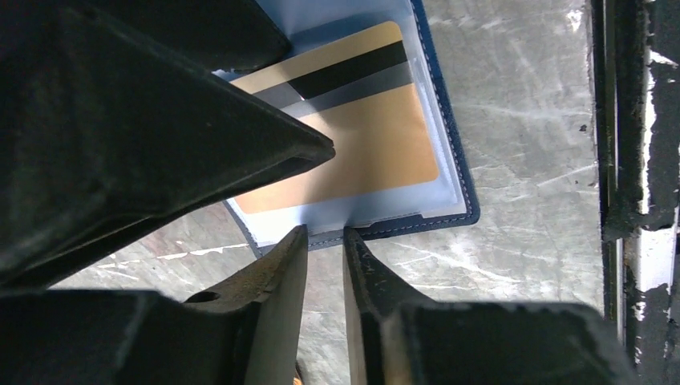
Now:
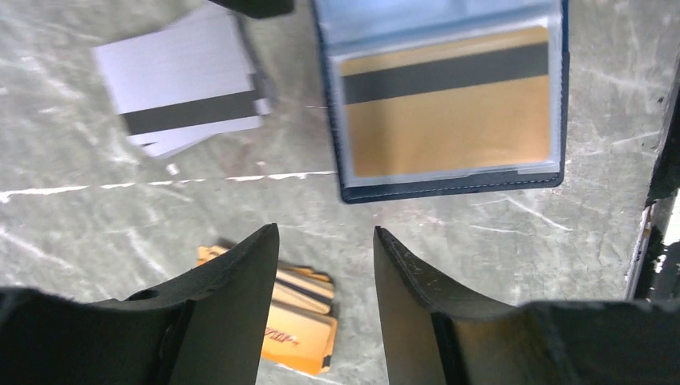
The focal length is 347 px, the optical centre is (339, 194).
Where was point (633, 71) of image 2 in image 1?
[537, 99]
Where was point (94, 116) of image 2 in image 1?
hidden
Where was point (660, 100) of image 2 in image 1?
[583, 129]
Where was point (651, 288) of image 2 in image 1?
[638, 337]
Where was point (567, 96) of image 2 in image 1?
[459, 142]
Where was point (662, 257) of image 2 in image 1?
[642, 304]
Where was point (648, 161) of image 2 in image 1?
[589, 200]
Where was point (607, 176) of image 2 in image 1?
[543, 222]
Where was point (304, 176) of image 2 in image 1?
[222, 250]
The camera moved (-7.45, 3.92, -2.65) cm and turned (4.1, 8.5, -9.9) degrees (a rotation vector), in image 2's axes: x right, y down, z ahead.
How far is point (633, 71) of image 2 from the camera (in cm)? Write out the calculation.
In image 1: (537, 99)
Lens distortion: small
With the camera's turn undone = (537, 99) rotated by (-4.1, -8.5, 9.9) degrees = (482, 159)
Disparity in x = 482 - 633 = -151 px
Pixels from centre = 482 - 339 = 143 px
Depth = (focal length * move right - pixels from centre * move ahead) / disparity = (347 * (-7.45) - 143 * (-2.65)) / (-151) = (-2585.15 - (-378.95)) / (-151) = -2206.2 / (-151) = 14.6 cm
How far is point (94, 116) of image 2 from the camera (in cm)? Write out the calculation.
In image 1: hidden, so can't triangulate
Estimated depth: about 21.1 cm
